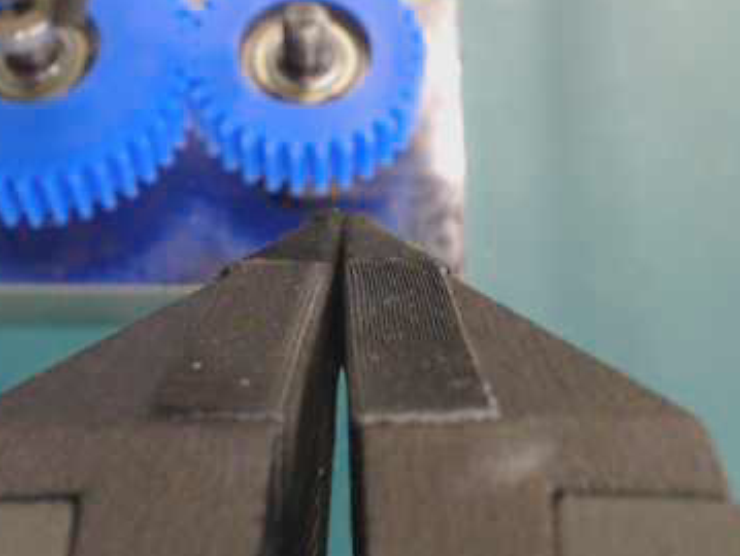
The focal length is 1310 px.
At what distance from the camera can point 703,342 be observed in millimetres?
346

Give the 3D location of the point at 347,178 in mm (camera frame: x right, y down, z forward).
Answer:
(-5, -24, 314)

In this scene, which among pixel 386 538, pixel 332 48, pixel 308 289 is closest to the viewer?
pixel 386 538

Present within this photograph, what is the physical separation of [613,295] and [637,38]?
0.086 metres

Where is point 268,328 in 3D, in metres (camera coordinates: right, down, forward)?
(-0.010, 0.005, 0.130)

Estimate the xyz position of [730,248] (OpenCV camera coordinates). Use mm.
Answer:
(99, -8, 358)

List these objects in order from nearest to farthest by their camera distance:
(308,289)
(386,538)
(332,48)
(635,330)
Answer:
(386,538) → (308,289) → (332,48) → (635,330)

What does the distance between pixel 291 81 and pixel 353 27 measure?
23mm

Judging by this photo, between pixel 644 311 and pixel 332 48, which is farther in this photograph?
pixel 644 311

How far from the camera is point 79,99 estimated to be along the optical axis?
0.309 m

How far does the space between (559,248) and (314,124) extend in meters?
0.088

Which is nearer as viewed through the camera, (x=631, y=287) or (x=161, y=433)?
(x=161, y=433)

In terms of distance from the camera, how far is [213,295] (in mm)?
137

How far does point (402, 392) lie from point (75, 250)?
23.3 cm

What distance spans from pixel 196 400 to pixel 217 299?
22 millimetres

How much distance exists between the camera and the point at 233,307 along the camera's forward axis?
0.439 feet

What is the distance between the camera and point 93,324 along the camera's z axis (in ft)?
1.132

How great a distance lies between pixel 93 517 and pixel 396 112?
0.715 ft

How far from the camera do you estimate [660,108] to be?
37.7cm

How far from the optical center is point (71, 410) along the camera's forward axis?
114mm

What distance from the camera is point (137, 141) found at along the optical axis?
0.306m

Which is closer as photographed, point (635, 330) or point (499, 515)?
point (499, 515)

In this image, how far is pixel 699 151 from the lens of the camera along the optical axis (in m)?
0.371
